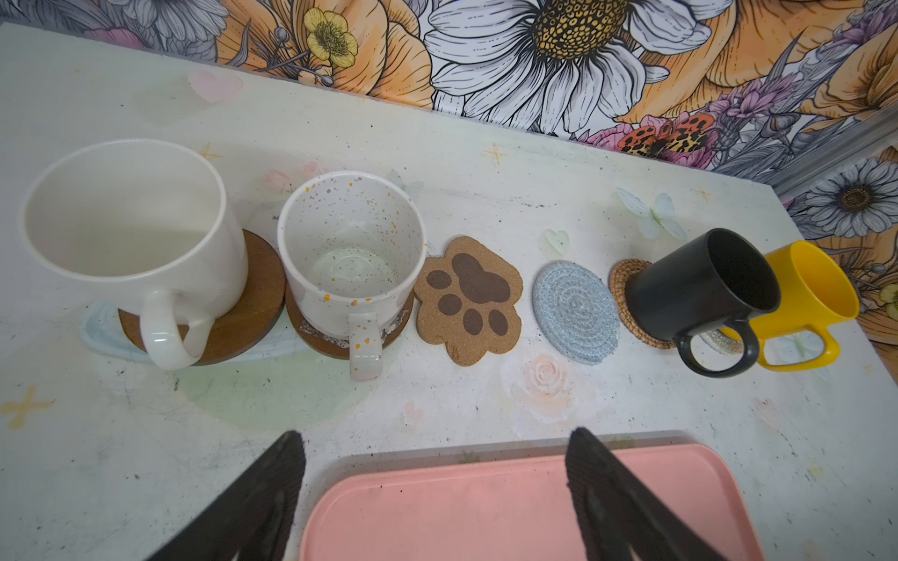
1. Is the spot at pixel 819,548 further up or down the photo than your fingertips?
Down
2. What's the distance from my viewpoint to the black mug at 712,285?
About 28.0 cm
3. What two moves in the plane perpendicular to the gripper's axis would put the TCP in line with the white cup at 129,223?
Left by 19.0 cm / up by 2.4 cm
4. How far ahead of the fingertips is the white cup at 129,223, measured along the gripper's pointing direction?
About 12.9 cm
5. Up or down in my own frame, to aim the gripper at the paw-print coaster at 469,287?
Down
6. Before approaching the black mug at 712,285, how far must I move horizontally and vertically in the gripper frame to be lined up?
Right by 24.7 cm / down by 4.9 cm
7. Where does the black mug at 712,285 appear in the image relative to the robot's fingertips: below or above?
Above
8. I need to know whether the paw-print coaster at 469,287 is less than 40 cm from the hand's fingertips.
Yes
